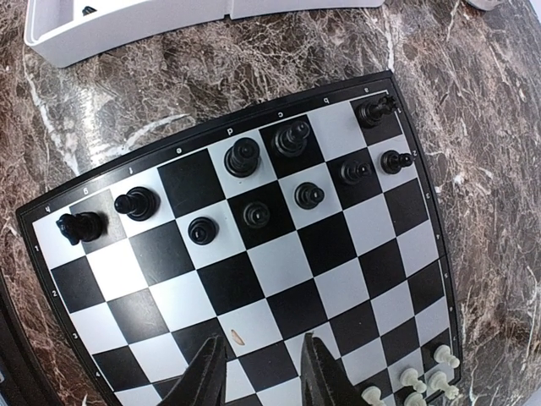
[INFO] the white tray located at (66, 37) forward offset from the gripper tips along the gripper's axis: 10.1 centimetres.
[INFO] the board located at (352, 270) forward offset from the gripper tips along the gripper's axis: 7.8 centimetres.
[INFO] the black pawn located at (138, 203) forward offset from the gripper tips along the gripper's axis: 6.5 centimetres.
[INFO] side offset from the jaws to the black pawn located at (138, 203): Left by 6.5 centimetres.
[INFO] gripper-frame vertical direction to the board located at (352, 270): Down.
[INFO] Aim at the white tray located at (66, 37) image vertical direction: Up.
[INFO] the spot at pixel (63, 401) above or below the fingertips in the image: Below.
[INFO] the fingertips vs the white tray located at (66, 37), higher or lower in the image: Lower.
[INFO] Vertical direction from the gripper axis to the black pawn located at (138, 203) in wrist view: Up.
